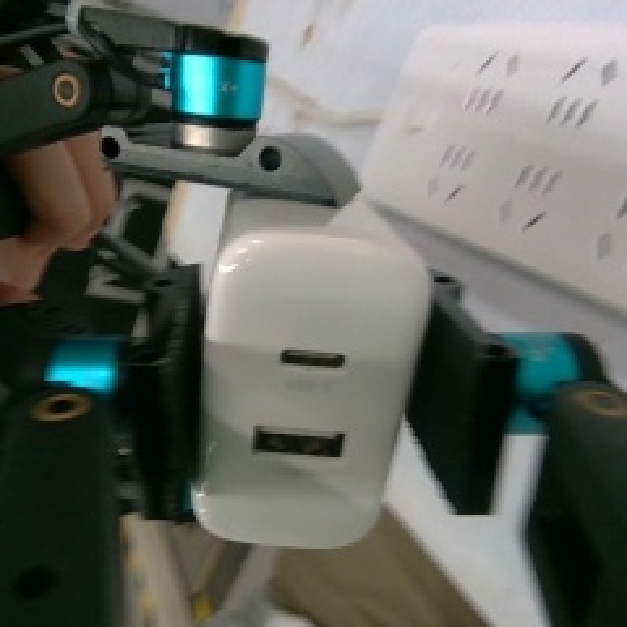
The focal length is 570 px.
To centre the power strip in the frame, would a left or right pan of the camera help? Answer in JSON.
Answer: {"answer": "right"}
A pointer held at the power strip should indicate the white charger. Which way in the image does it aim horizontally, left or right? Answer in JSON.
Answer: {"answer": "left"}
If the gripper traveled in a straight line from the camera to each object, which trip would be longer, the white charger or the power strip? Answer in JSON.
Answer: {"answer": "the power strip"}
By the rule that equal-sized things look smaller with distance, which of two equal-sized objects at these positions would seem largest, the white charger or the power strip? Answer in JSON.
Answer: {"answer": "the white charger"}
